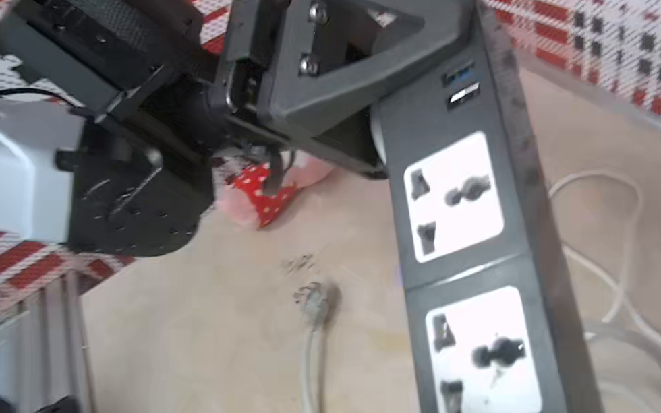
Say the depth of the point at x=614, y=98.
58.4 centimeters
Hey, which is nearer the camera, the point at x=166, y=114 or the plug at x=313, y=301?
The point at x=166, y=114
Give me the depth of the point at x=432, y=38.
15.7 centimeters
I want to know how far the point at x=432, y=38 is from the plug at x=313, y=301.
42.0 centimeters
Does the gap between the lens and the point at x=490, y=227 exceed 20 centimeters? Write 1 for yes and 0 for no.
0
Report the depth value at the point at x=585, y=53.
62.0 centimeters
